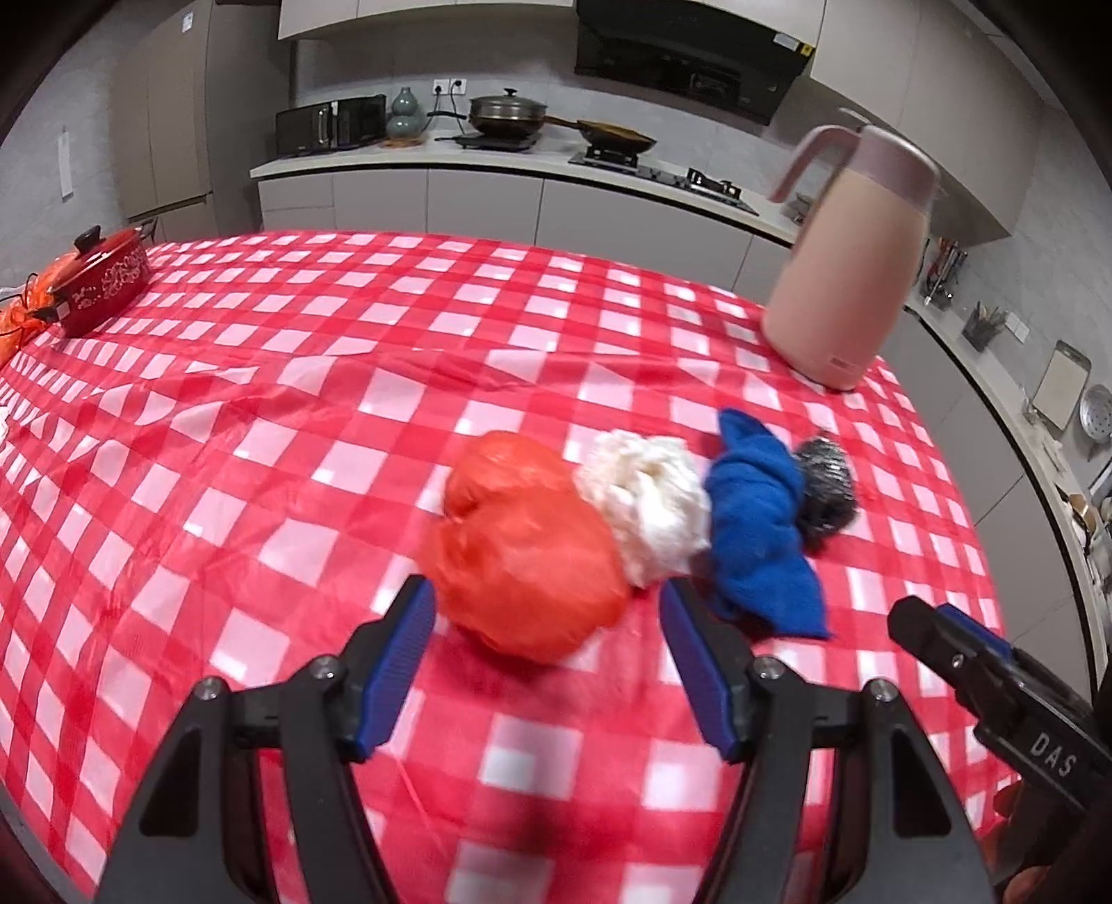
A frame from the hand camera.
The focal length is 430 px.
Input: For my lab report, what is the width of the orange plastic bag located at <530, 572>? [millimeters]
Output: 65 millimeters wide.
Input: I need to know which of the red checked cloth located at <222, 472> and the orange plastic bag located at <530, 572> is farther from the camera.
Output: That's the red checked cloth.
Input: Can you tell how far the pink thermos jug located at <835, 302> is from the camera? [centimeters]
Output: Somewhere near 28.9 centimeters.
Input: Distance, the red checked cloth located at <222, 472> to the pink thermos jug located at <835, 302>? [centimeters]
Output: It comes to 48.1 centimeters.
